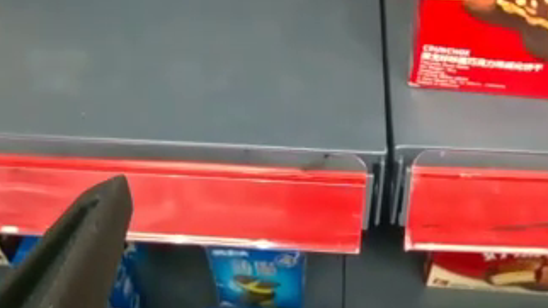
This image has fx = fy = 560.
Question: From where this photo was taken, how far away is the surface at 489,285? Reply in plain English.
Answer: Along the camera's viewing axis, the surface at 489,285 is 65.0 cm out.

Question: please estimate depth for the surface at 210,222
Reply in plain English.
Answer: The z-distance from the camera to the surface at 210,222 is 26.2 cm.

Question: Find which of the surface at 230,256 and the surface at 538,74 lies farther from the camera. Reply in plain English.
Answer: When the surface at 230,256 and the surface at 538,74 are compared by camera distance, the farther is the surface at 230,256.

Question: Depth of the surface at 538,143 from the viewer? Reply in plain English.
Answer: The depth of the surface at 538,143 is 25.1 cm.

